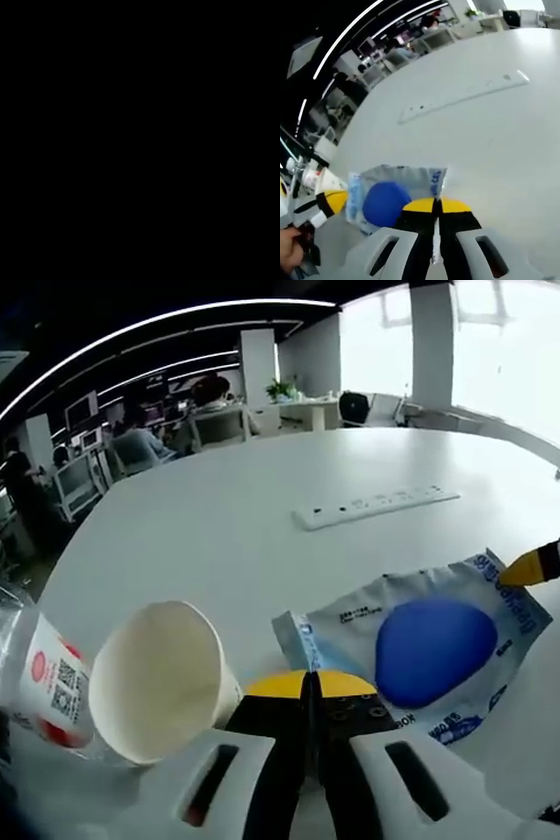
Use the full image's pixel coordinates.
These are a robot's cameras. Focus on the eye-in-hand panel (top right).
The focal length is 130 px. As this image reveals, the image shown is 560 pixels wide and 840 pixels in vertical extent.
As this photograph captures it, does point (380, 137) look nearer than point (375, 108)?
Yes

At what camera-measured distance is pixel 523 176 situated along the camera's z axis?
9.9 cm

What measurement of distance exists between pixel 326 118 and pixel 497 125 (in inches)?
184.76

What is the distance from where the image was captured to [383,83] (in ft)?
2.390

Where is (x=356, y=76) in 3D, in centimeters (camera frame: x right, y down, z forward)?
(-171.2, -164.4, 278.3)

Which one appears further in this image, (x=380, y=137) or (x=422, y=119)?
(x=380, y=137)

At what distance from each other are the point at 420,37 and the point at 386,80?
4.107ft

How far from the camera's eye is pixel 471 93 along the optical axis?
222 millimetres

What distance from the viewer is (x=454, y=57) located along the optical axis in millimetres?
398

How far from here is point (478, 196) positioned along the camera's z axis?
0.389 ft

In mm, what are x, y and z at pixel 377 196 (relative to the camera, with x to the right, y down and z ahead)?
(-65, 83, 172)

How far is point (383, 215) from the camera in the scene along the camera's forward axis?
0.150 meters

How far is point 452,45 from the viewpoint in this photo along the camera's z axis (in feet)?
1.828

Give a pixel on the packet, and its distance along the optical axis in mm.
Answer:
(411, 176), 157 mm

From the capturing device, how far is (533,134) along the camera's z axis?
113 mm

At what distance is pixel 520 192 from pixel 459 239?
0.296 ft

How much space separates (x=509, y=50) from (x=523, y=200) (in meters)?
0.415

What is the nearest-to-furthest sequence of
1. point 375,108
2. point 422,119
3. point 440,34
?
1. point 422,119
2. point 375,108
3. point 440,34
